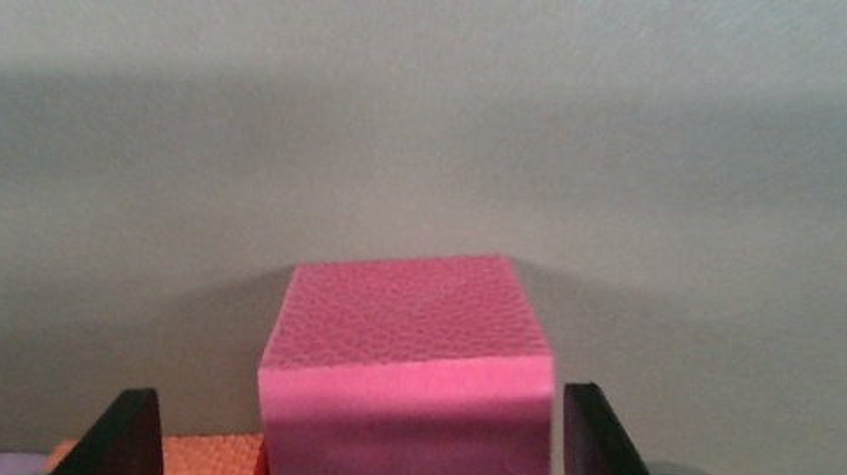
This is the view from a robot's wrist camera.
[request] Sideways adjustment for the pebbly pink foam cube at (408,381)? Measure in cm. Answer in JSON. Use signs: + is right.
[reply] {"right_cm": 1.0}
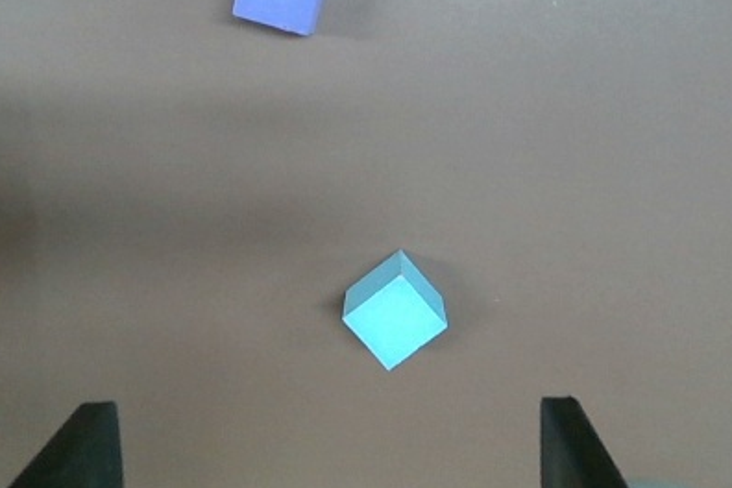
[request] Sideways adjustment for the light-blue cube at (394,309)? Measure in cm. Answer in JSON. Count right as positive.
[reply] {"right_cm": 2.7}
